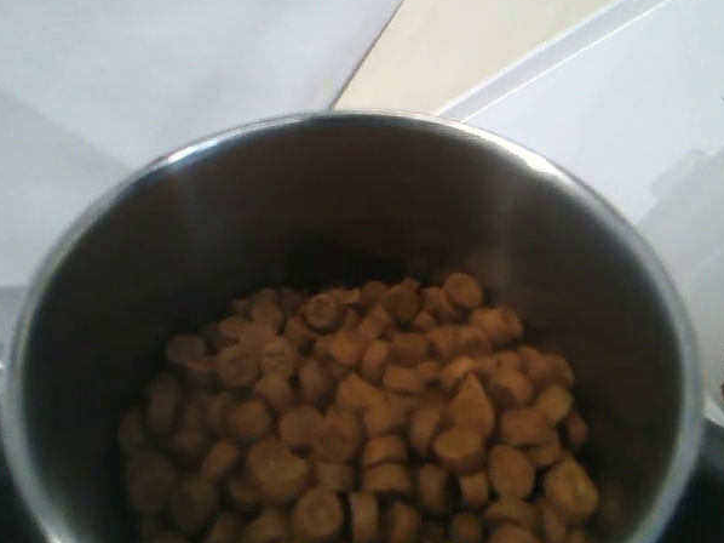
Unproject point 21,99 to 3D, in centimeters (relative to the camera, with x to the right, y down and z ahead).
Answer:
(-21.9, -11.0, 38.2)

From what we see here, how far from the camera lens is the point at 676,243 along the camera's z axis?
30.1 cm

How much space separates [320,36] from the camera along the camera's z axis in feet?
1.578

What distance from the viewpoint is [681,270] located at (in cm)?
29.5

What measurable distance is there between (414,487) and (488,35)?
43.1 centimetres

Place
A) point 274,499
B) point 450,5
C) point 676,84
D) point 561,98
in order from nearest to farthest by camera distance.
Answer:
point 274,499, point 676,84, point 561,98, point 450,5

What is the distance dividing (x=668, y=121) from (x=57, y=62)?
1.224ft

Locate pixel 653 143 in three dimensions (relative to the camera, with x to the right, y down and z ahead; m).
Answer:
(0.160, -0.070, 0.328)

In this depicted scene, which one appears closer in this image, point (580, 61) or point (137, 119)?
point (580, 61)

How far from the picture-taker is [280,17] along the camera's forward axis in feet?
1.490

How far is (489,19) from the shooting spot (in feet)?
1.458

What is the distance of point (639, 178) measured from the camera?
0.325 meters

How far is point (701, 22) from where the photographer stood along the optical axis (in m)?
0.335

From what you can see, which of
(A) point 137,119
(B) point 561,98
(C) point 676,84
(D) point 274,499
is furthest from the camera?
(A) point 137,119

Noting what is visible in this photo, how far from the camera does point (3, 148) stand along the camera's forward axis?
1.276 ft

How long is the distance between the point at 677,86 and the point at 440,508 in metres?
0.341

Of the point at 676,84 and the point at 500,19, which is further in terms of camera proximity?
the point at 500,19

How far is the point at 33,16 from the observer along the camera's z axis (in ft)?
1.198

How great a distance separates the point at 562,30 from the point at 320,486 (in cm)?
40.2

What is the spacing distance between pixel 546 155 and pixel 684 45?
9.4 cm

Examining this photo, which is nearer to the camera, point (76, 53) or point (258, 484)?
point (258, 484)

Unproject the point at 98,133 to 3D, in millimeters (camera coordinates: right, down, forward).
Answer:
(-185, -97, 418)
